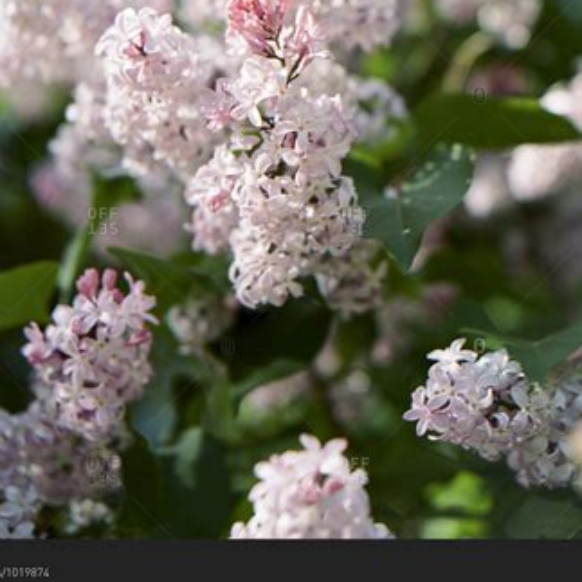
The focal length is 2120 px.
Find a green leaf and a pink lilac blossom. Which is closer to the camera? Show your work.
Green leaf: pixel (489, 121), depth ≈ 87.9 cm
Pink lilac blossom: pixel (274, 157), depth ≈ 73.1 cm
Depths: 73.1 < 87.9
Closer to the camera: pink lilac blossom
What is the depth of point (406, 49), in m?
1.10
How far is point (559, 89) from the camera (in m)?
1.11
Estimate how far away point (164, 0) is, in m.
0.87
